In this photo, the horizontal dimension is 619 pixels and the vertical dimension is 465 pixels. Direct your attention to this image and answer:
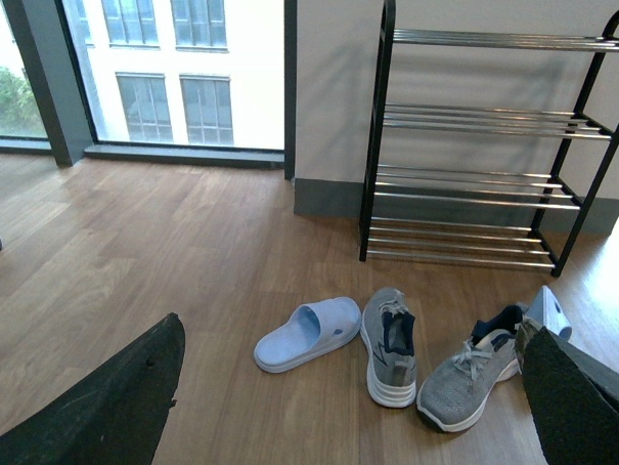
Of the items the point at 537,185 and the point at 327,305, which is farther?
the point at 537,185

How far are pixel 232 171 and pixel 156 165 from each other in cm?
28.9

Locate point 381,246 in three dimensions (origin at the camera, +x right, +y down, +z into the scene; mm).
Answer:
(186, 36, 1061)

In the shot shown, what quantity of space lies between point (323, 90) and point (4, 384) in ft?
2.918

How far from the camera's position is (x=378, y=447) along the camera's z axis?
0.603m

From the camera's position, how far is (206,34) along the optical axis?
5.064 ft

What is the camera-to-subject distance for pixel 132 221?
1139mm

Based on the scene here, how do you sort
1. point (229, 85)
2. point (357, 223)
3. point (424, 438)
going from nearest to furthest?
point (424, 438)
point (357, 223)
point (229, 85)

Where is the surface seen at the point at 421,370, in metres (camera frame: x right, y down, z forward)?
(0.200, 0.247, 0.725)

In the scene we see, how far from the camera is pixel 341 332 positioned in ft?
2.460

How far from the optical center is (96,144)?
1594 millimetres

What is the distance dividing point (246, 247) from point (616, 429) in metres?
0.997

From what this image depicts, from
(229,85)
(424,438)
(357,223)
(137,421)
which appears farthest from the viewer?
(229,85)

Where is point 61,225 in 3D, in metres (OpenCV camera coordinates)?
(-0.675, -0.018, 1.106)

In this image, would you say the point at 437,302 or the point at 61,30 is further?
the point at 61,30

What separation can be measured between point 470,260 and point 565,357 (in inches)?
38.65

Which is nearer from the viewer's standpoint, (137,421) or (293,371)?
(137,421)

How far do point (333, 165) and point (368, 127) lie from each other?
14.1cm

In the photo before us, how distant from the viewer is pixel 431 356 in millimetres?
751

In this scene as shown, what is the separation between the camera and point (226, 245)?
104.9 centimetres

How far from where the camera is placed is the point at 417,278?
95.4cm

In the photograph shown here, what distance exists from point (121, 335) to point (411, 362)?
0.545 m

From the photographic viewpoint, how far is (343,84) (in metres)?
1.008
